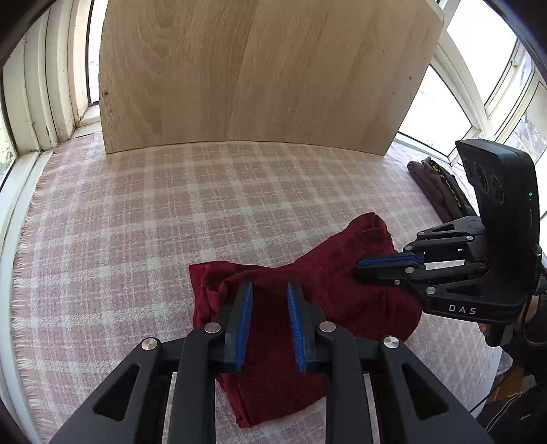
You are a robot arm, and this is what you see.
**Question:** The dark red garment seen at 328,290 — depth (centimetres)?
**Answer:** It's about 15.6 centimetres away.

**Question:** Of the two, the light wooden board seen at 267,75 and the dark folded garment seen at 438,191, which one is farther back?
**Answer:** The dark folded garment is further away.

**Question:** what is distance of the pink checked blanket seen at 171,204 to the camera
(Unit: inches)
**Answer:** Somewhere near 7.6 inches.

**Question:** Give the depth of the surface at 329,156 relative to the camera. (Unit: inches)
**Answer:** Maybe 13.1 inches.

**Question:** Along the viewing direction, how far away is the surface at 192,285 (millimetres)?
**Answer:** Looks like 150 millimetres.

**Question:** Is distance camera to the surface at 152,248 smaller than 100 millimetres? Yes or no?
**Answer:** No.

